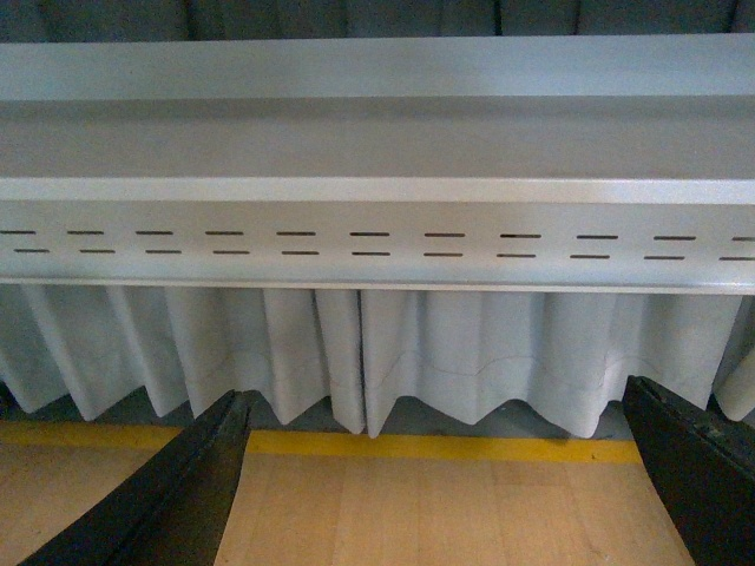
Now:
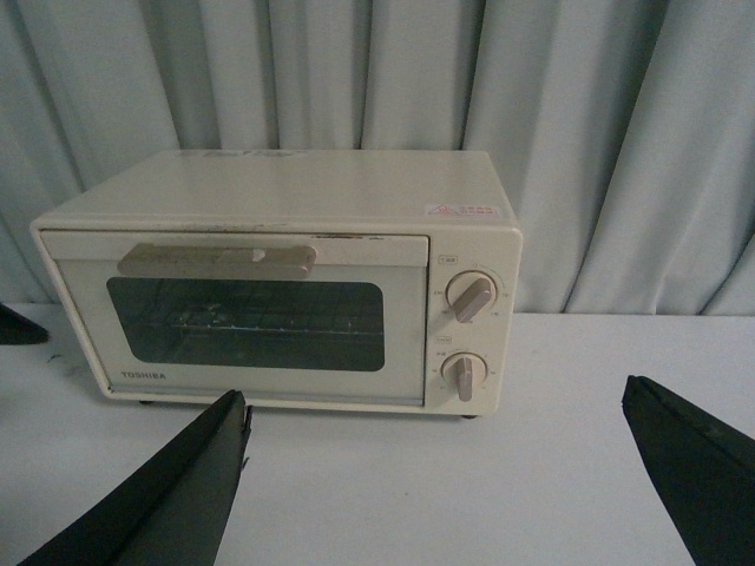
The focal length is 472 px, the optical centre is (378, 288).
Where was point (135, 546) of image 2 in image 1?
on the gripper
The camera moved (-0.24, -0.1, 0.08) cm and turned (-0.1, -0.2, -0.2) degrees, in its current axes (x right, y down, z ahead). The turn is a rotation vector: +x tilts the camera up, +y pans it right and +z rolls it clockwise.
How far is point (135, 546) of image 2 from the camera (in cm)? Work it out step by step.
Same point in image 1: it moves with the camera, so can't triangulate
Estimated depth ≈ 6.3 cm
